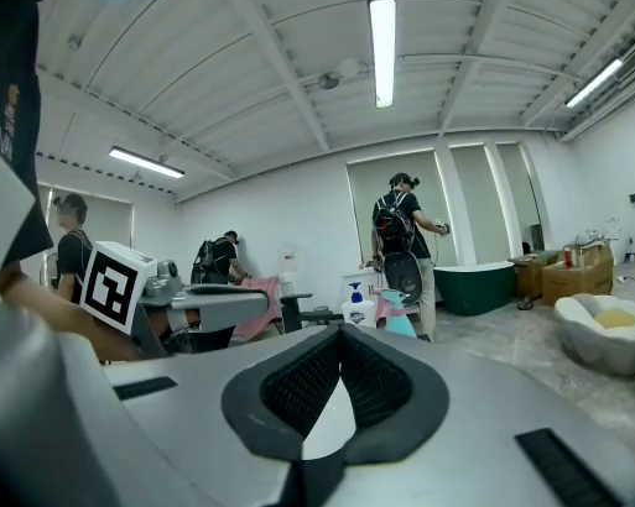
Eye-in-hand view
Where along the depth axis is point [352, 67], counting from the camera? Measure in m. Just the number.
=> 1.155
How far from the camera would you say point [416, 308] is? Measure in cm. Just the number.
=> 221.1
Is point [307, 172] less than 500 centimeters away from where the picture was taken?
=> Yes
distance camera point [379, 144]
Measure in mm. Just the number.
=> 2739
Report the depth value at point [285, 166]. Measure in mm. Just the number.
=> 3219
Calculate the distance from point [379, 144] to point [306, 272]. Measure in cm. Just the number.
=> 253.4
